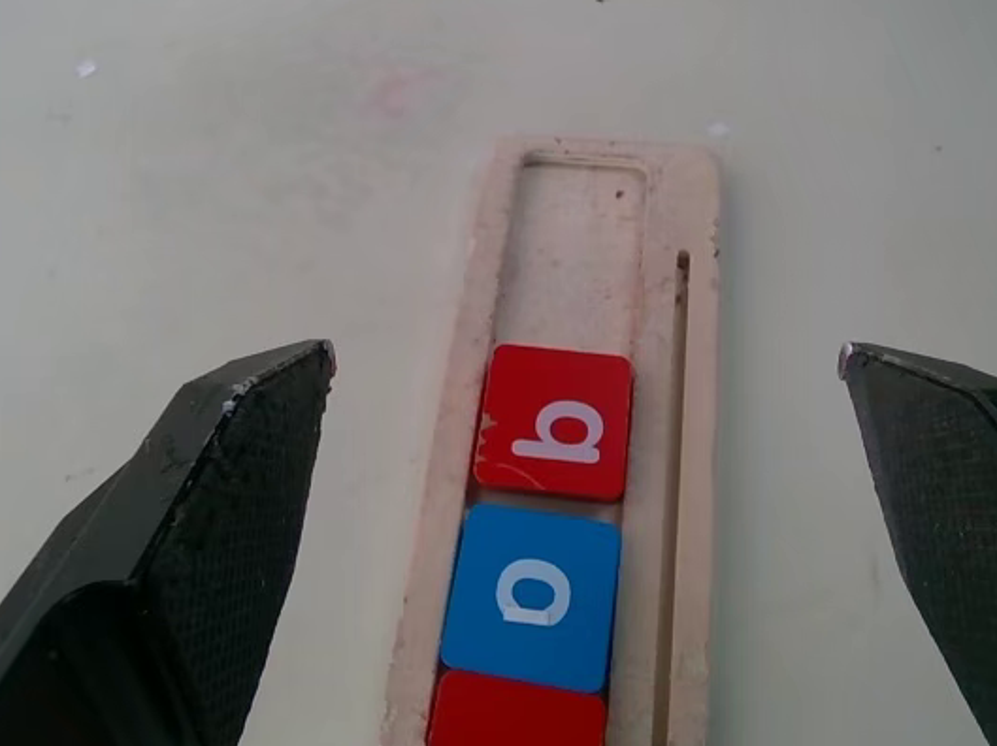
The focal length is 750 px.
Would the red letter block at 556,404 go between two walls 0.5 inches apart? True or false?
False.
